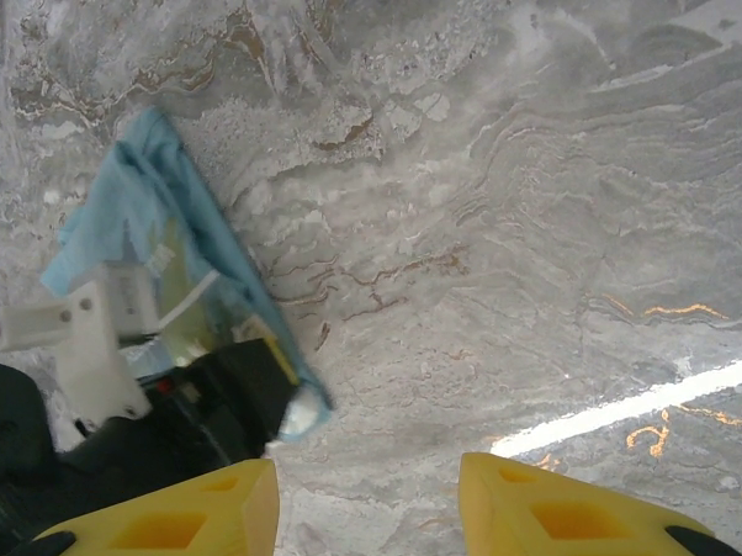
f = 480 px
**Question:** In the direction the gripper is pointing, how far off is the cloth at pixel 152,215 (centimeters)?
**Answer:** 25.0 cm.

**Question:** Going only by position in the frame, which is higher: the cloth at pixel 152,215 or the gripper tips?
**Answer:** The cloth at pixel 152,215.

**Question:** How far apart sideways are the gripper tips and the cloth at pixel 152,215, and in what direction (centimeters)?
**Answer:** Left 14.4 cm.

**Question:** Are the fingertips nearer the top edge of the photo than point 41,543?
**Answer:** Yes.

